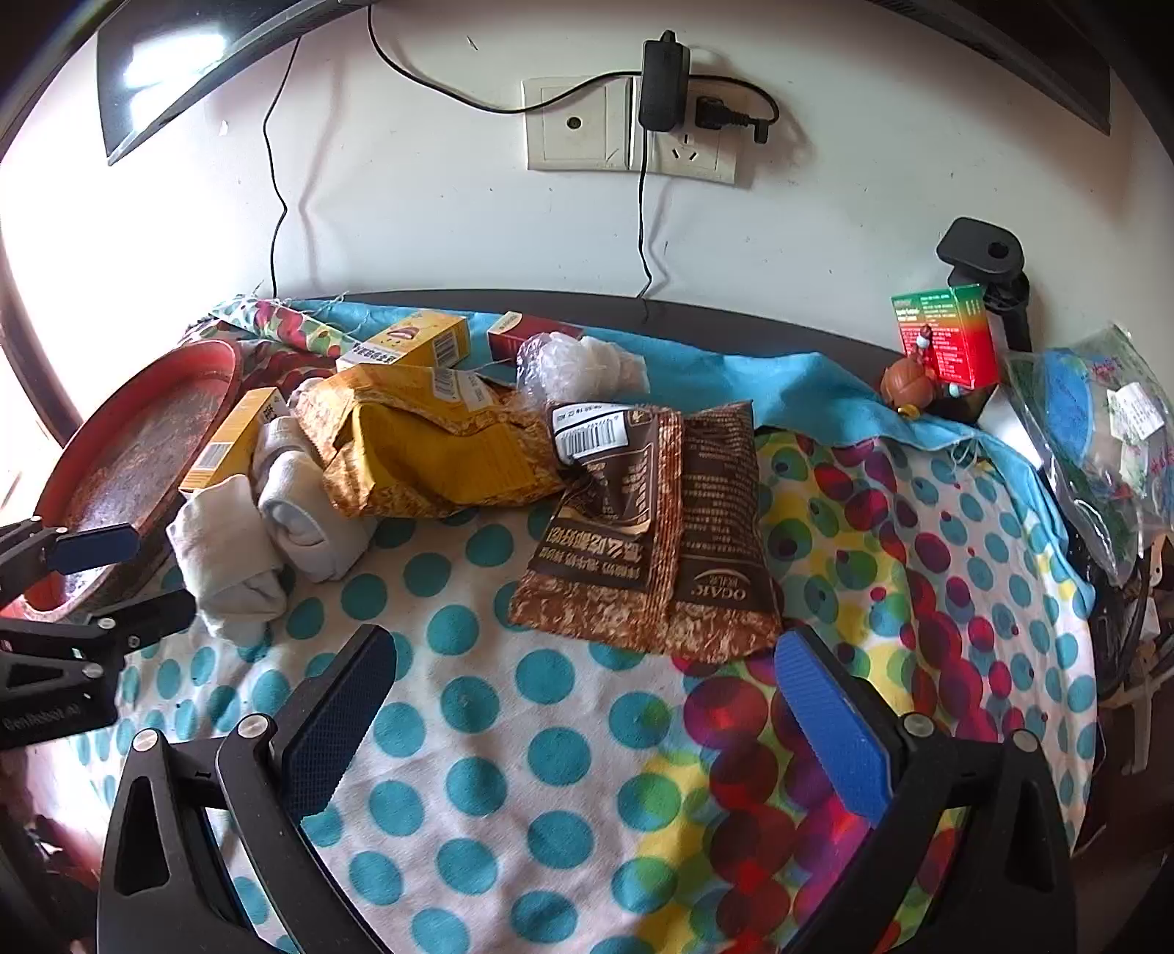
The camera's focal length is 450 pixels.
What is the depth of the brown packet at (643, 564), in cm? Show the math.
True size ~ 10.4 cm
Edges: (641, 408), (645, 651)
Apparent size = sqrt((645 - 641)**2 + (651 - 408)**2) = 243 px
Distance = focal length * true size / apparent size = 450 * 10.4 / 243 = 19.3 cm
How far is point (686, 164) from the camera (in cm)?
27.1
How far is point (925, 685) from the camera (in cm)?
15.5
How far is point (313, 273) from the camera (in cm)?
40.6
